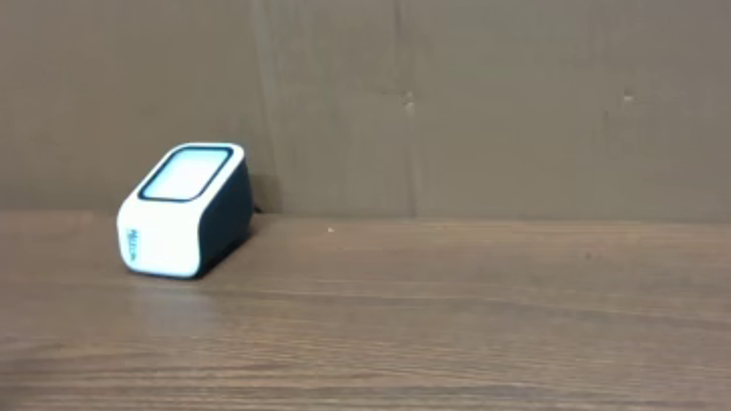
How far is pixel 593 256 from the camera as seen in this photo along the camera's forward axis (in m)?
0.54

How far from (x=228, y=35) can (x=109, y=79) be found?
16.3cm

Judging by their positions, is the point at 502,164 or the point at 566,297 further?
the point at 502,164

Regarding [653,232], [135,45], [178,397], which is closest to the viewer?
[178,397]

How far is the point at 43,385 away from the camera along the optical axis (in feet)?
1.48

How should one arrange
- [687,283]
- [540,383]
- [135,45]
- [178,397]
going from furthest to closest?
[135,45] > [687,283] > [178,397] > [540,383]

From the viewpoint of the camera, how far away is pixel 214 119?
692 mm

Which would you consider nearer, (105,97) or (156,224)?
(156,224)

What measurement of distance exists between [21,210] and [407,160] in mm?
500

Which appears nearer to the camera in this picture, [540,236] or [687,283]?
[687,283]

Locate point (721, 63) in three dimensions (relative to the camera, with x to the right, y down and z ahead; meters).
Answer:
(0.285, -0.113, 0.521)

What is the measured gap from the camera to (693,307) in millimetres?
450

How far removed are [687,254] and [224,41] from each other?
46.4 centimetres

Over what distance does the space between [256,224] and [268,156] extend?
7.2 centimetres

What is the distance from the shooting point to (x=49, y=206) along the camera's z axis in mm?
834

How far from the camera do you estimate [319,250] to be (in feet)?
1.99

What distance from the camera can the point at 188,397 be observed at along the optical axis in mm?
419

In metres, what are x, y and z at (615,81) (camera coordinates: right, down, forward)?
(0.210, -0.104, 0.551)

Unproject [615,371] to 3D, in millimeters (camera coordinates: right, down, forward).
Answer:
(154, 103, 394)

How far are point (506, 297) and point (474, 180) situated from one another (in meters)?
0.16

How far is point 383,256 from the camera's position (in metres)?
0.58

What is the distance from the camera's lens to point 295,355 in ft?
1.48

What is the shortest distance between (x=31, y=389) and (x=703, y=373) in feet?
1.45
